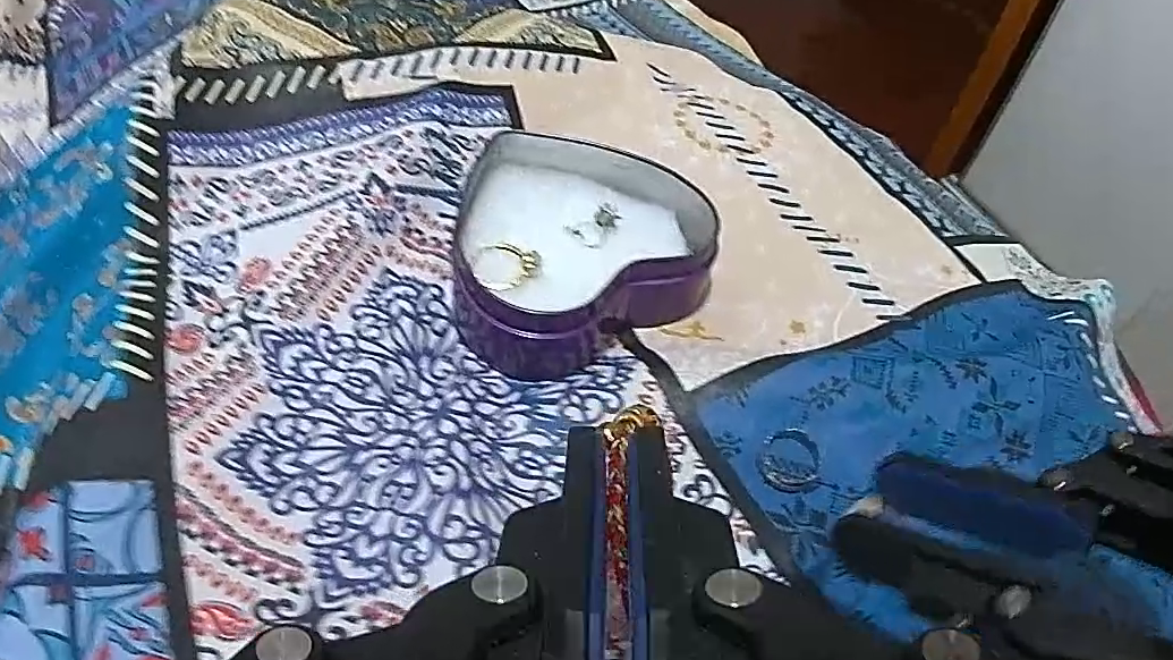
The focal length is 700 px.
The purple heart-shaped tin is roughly 9.6 centimetres across.
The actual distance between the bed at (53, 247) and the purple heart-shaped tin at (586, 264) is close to 21.4 centimetres.
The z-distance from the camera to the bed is 20.3 centimetres.
